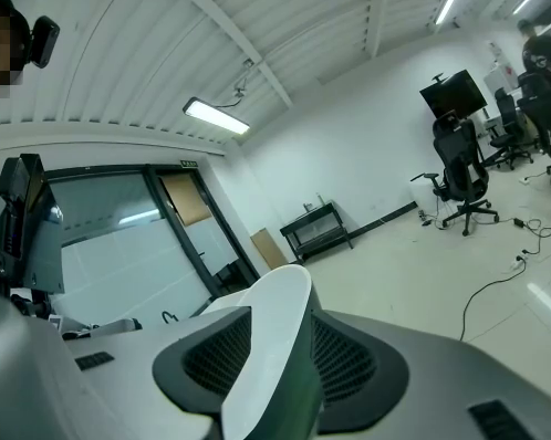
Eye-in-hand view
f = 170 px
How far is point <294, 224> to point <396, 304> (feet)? 6.3ft
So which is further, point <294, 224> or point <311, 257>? point <311, 257>
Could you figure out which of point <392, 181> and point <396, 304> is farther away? point <392, 181>
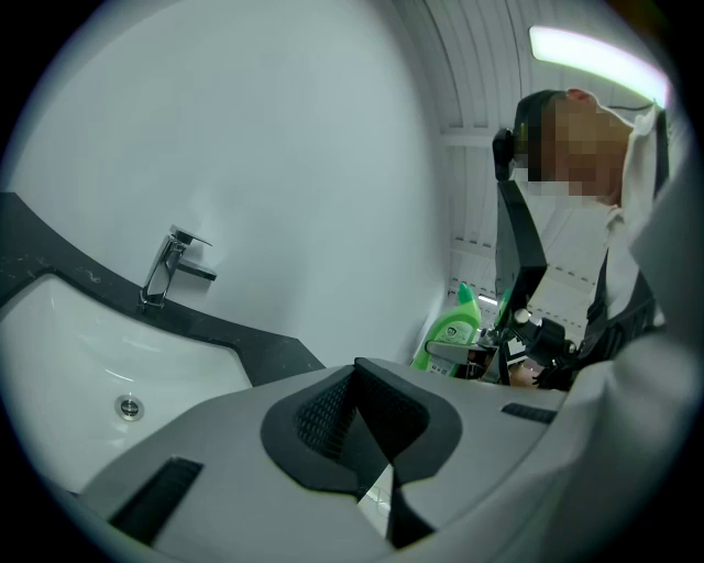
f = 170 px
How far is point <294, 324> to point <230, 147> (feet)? 2.0ft
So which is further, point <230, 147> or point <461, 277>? point <461, 277>
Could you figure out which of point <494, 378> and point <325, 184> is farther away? point <325, 184>
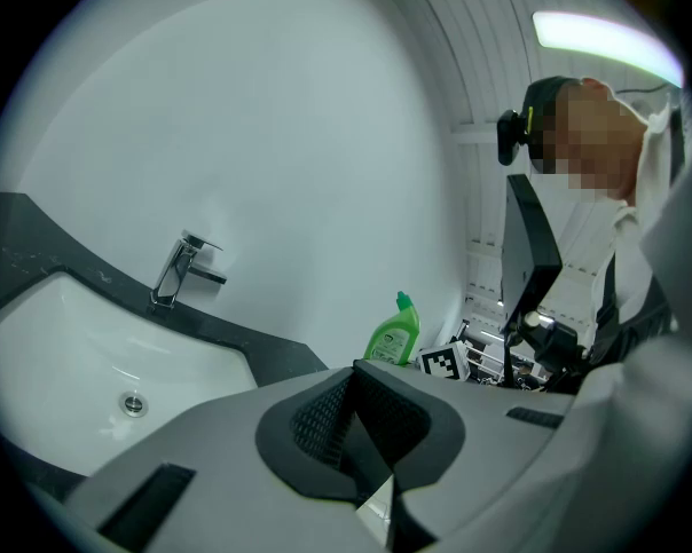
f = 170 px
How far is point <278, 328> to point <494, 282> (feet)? 12.6ft
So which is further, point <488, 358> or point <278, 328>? point <488, 358>
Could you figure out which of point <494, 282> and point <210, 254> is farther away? point <494, 282>
